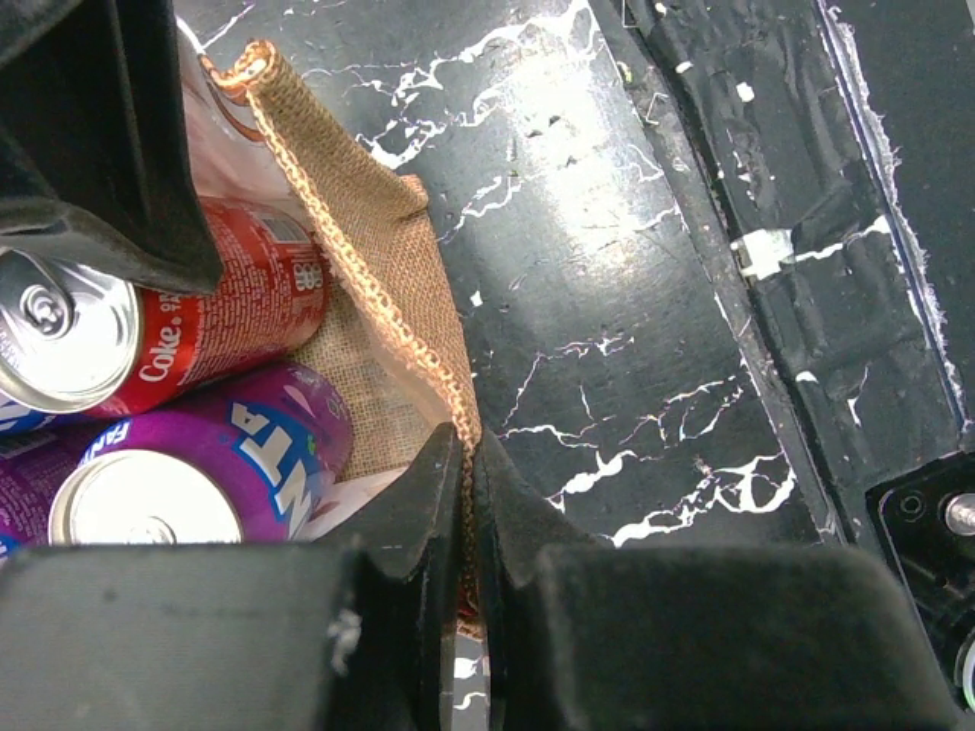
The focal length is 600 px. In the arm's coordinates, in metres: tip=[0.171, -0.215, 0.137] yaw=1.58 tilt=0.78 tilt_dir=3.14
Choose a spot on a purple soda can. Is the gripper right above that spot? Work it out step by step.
Purple soda can: at (235, 463)
Where the gripper would land: (472, 387)
Gap right in the image ≈ -0.065 m
Gap up in the image ≈ -0.009 m
Image right, in the arm's axes = (cos(yaw), sin(yaw)) = (cos(1.58), sin(1.58)) = (-0.009, 1.000)
Image up, in the arm's axes = (-sin(yaw), cos(yaw)) = (-1.000, -0.009)
Move = gap right × image right + gap up × image up = -0.065 × (-0.009, 1.000) + (-0.009) × (-1.000, -0.009) = (0.010, -0.065) m
Goal = tip + move = (0.171, -0.215) + (0.010, -0.065) = (0.181, -0.280) m
Distance to move = √(0.010² + (-0.065)²) = 0.066 m
Lined up (within 0.02 m)? 0.066 ≥ 0.02, so no
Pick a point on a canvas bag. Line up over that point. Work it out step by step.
Canvas bag: at (360, 349)
Where the gripper would land: (472, 387)
Gap right in the image ≈ -0.048 m
Gap up in the image ≈ 0.017 m
Image right, in the arm's axes = (cos(yaw), sin(yaw)) = (cos(1.58), sin(1.58)) = (-0.009, 1.000)
Image up, in the arm's axes = (-sin(yaw), cos(yaw)) = (-1.000, -0.009)
Move = gap right × image right + gap up × image up = -0.048 × (-0.009, 1.000) + 0.017 × (-1.000, -0.009) = (-0.017, -0.048) m
Goal = tip + move = (0.171, -0.215) + (-0.017, -0.048) = (0.154, -0.263) m
Distance to move = √((-0.017)² + (-0.048)²) = 0.051 m
Lined up before the move (within 0.02 m)? 0.051 ≥ 0.02, so no
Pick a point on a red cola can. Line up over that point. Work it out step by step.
Red cola can: at (93, 343)
Where the gripper would land: (472, 387)
Gap right in the image ≈ -0.098 m
Gap up in the image ≈ 0.025 m
Image right, in the arm's axes = (cos(yaw), sin(yaw)) = (cos(1.58), sin(1.58)) = (-0.009, 1.000)
Image up, in the arm's axes = (-sin(yaw), cos(yaw)) = (-1.000, -0.009)
Move = gap right × image right + gap up × image up = -0.098 × (-0.009, 1.000) + 0.025 × (-1.000, -0.009) = (-0.024, -0.098) m
Goal = tip + move = (0.171, -0.215) + (-0.024, -0.098) = (0.147, -0.313) m
Distance to move = √((-0.024)² + (-0.098)²) = 0.101 m
Lined up before the move (within 0.02 m)? 0.101 ≥ 0.02, so no
